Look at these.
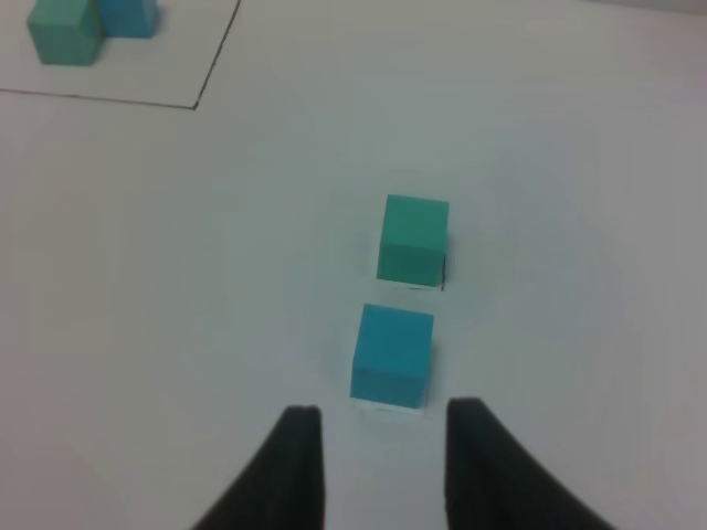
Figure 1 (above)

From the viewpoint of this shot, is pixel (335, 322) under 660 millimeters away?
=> yep
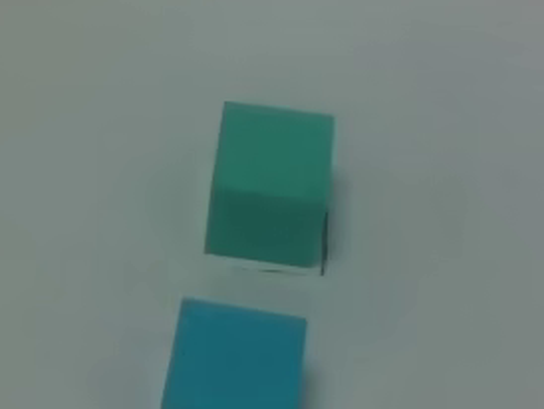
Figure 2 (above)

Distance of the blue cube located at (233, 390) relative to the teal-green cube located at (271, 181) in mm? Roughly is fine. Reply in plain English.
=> About 84 millimeters apart.
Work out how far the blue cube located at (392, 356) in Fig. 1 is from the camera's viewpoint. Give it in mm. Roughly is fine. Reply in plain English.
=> The camera is 363 millimeters from the blue cube located at (392, 356) in Fig. 1.
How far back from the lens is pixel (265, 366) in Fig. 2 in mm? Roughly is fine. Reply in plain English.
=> Close to 369 millimeters.
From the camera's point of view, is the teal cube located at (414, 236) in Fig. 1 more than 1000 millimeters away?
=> nope
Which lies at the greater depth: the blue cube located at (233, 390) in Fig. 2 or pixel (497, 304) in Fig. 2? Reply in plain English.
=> Pixel (497, 304) in Fig. 2 is more distant.
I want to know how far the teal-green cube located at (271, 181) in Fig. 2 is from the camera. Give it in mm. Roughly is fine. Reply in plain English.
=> The depth is 416 millimeters.
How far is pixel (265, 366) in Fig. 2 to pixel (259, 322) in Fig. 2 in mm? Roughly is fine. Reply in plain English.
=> 16 millimeters or so.
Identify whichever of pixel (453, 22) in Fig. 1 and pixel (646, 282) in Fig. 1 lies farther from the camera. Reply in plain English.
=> Farther: pixel (453, 22) in Fig. 1
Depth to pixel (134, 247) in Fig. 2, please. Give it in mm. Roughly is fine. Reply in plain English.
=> I'd say 443 millimeters.
